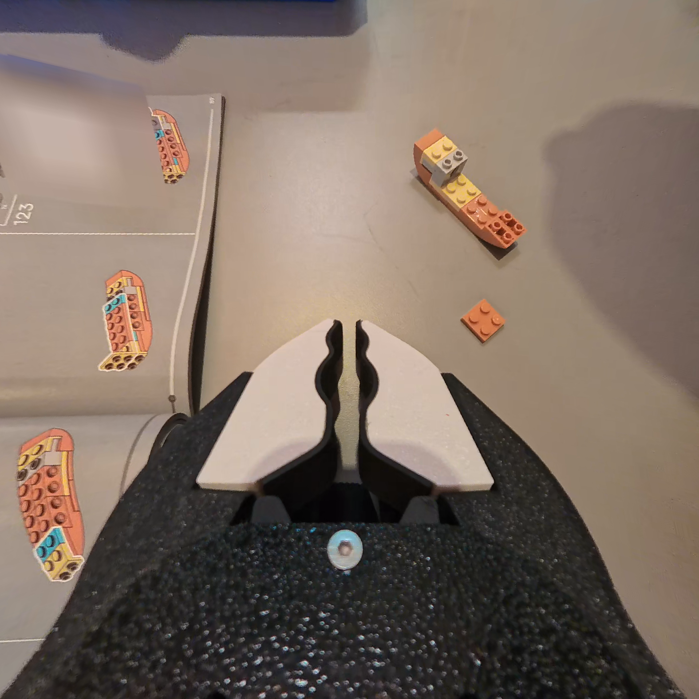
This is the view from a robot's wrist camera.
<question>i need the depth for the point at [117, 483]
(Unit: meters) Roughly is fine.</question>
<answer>0.10</answer>
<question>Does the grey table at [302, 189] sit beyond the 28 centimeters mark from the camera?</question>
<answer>no</answer>
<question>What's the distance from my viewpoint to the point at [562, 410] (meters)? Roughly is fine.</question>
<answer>0.14</answer>
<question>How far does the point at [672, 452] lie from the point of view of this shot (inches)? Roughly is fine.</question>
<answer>5</answer>
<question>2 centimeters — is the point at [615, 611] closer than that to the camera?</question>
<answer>no</answer>
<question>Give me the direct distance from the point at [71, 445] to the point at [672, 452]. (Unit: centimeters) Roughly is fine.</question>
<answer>25</answer>
